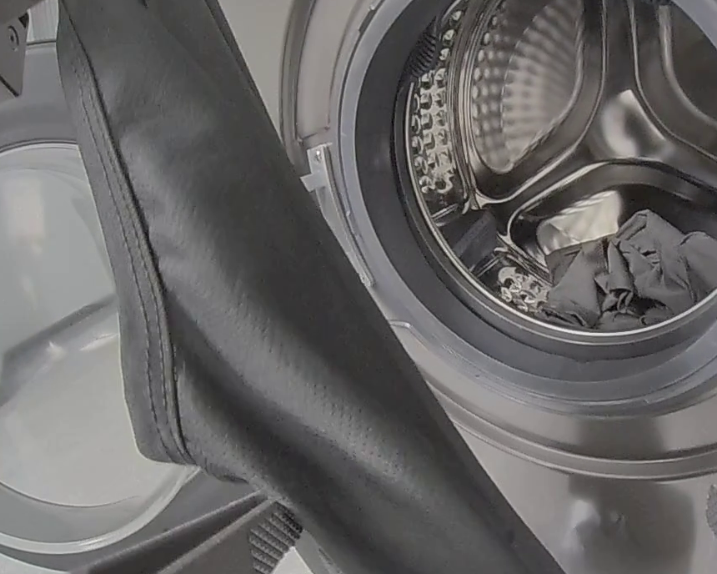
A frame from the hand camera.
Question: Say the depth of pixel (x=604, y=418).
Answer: Close to 272 millimeters.

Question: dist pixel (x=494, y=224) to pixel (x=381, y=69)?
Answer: It comes to 350 millimeters.

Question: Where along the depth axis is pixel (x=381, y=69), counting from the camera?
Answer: About 298 millimeters from the camera.

